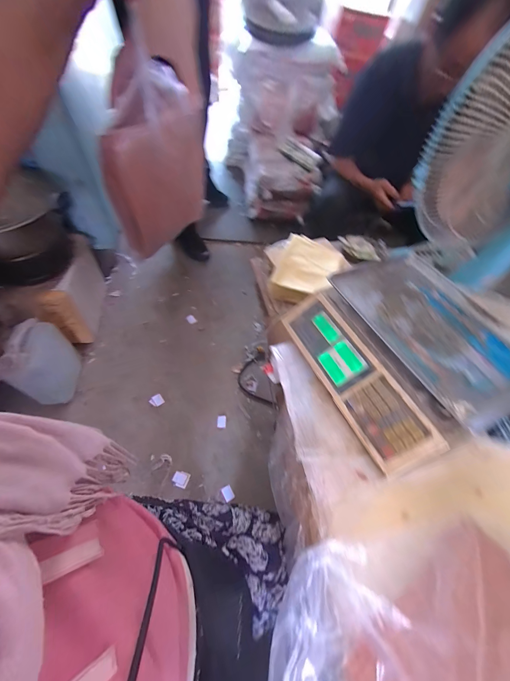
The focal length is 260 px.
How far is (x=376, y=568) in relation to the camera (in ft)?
1.064

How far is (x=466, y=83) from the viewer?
475 millimetres

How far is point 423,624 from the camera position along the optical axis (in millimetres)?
302

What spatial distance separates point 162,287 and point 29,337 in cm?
57.9

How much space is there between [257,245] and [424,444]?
4.453 feet

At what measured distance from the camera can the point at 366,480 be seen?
0.390m

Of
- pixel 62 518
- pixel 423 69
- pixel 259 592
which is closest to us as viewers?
pixel 62 518

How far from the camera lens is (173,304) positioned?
119.4 centimetres

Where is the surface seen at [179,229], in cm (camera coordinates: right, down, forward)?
(-18.4, -26.7, 64.8)

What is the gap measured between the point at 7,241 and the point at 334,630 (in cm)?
104.0

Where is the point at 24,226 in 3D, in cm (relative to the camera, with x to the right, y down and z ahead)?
(-60.0, -29.3, 68.5)

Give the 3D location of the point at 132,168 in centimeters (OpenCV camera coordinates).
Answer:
(-19.9, -27.6, 43.6)

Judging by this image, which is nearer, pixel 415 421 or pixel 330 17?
pixel 415 421

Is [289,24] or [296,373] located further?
[289,24]

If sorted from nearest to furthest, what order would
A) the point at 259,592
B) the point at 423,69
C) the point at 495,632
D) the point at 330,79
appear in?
the point at 495,632
the point at 259,592
the point at 423,69
the point at 330,79

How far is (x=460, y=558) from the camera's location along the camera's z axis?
1.162 ft

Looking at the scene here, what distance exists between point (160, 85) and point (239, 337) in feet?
2.674

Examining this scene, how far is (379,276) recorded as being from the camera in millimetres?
523

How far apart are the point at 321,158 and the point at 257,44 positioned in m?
0.672

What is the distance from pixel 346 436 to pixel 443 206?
1.783ft

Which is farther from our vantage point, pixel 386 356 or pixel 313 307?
pixel 313 307

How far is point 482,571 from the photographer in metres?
0.341

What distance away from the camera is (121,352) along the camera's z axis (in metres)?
1.044
